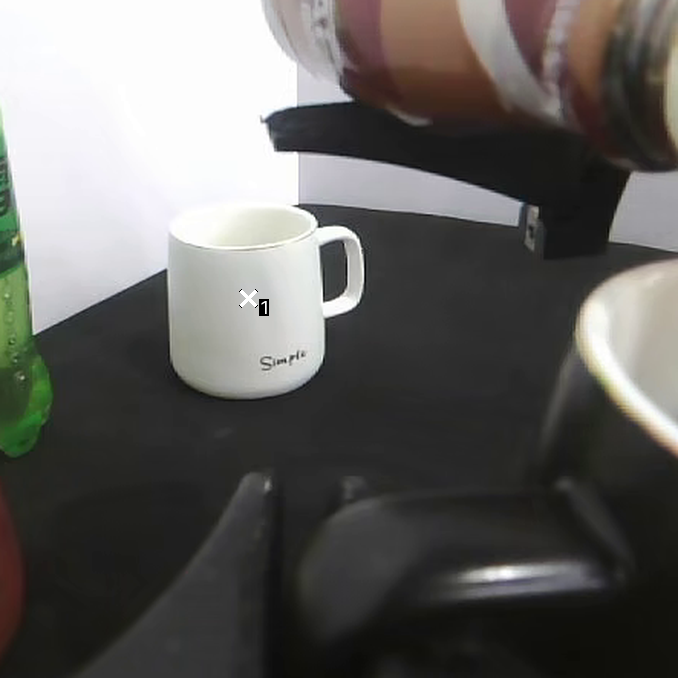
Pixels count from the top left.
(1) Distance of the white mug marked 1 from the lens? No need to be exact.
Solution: Approx. 15 inches
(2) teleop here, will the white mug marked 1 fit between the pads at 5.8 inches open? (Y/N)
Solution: Y
